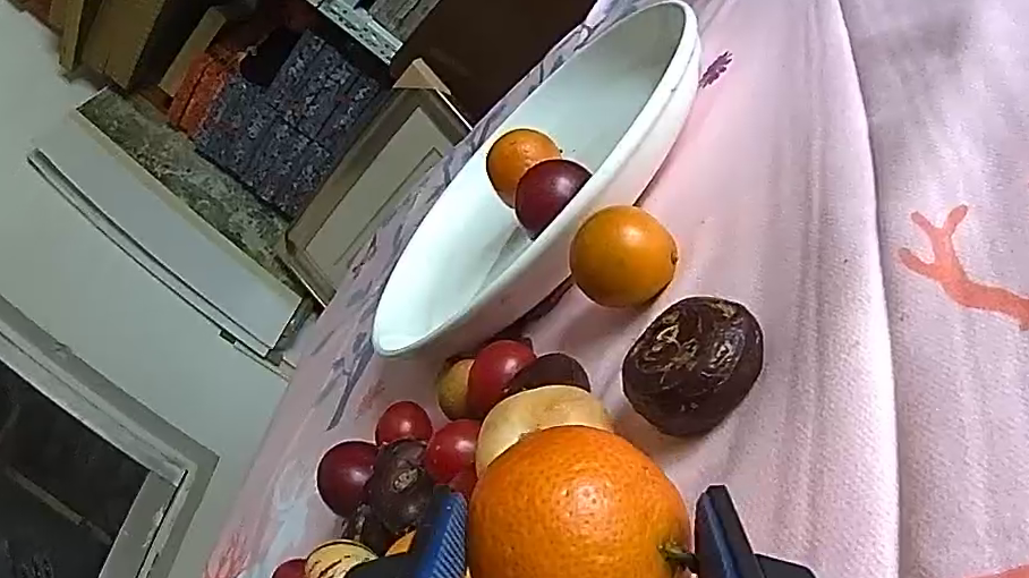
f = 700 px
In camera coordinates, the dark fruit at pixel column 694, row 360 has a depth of 18.2 centimeters.
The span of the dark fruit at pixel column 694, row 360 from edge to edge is 4.0 centimeters.
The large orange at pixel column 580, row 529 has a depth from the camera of 11.0 centimeters.
